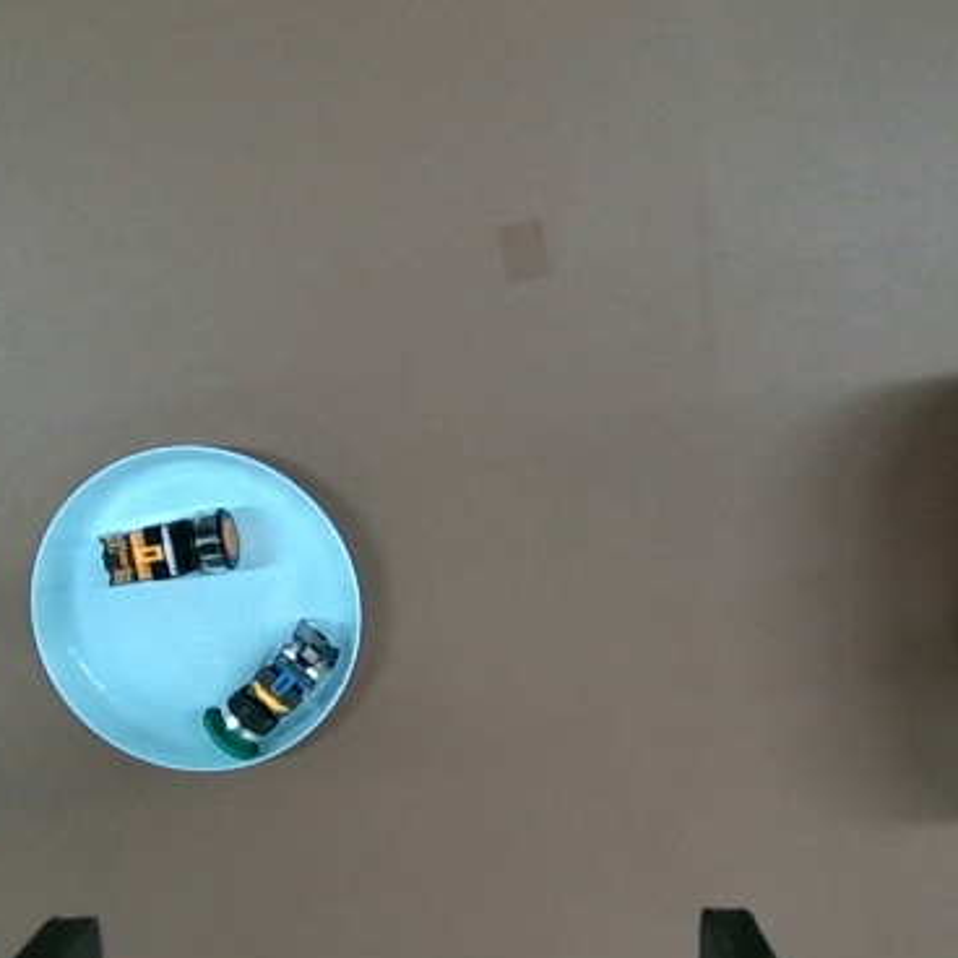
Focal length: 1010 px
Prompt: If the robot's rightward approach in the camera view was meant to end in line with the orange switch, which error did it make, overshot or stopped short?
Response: Overshot

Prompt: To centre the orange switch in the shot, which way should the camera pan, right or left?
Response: Left

